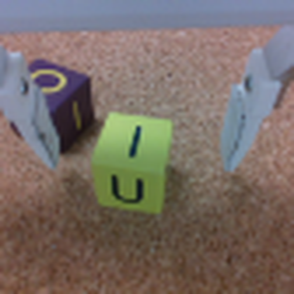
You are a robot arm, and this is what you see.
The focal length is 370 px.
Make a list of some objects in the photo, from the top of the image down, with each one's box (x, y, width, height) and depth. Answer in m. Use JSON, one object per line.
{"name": "purple cube", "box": [28, 60, 66, 90], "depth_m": 0.195}
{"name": "yellow-green cube", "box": [91, 112, 81, 102], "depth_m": 0.172}

